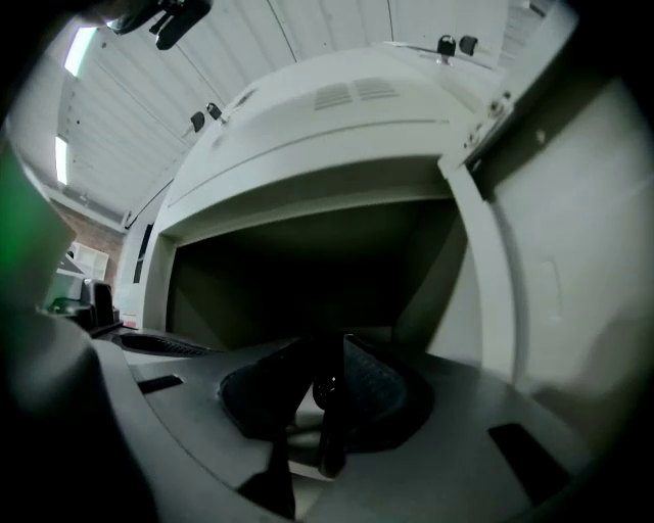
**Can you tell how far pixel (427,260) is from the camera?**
Roughly 144 mm.

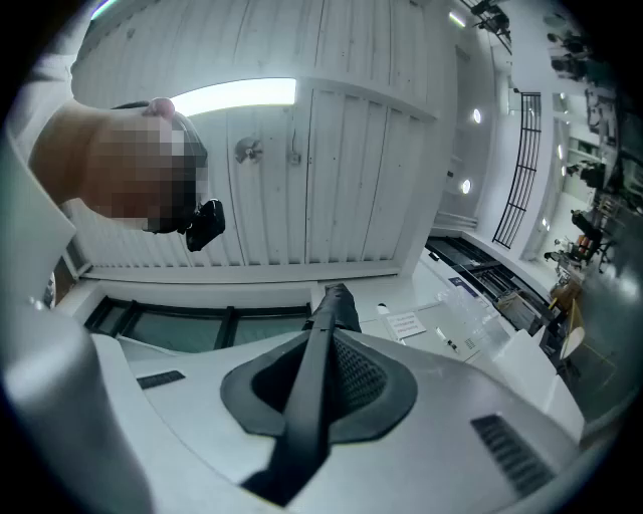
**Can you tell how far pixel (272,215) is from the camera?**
Roughly 1461 mm.

